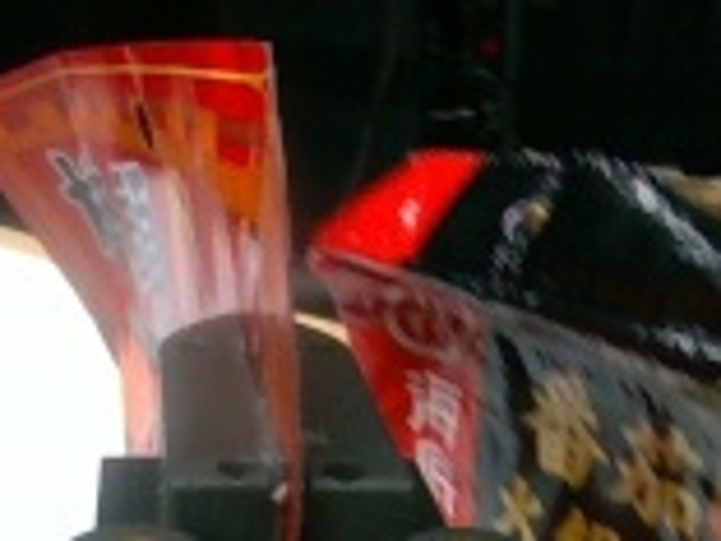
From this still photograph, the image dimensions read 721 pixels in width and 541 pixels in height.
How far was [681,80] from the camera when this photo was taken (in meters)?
2.24

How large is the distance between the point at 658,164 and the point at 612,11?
1.124 ft

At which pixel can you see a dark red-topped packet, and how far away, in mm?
(649, 432), 175 mm

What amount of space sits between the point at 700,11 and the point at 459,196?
2.10m

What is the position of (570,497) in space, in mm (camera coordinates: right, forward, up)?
(37, 192, -42)

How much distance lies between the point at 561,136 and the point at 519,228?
2.27 m

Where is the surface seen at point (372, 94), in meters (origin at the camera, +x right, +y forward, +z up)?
(0.010, 1.695, 0.282)

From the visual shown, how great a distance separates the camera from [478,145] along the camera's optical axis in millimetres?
2023

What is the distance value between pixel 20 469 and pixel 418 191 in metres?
0.33

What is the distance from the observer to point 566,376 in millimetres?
185

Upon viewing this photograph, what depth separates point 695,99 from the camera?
88.45 inches

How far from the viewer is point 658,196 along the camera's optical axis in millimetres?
184

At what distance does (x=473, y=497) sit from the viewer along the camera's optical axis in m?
0.21

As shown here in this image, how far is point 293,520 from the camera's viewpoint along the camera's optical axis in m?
0.08

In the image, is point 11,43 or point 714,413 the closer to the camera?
point 714,413

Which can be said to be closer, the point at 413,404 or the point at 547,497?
the point at 547,497

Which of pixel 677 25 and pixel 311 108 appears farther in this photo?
pixel 677 25

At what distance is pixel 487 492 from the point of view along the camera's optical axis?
21.0 cm
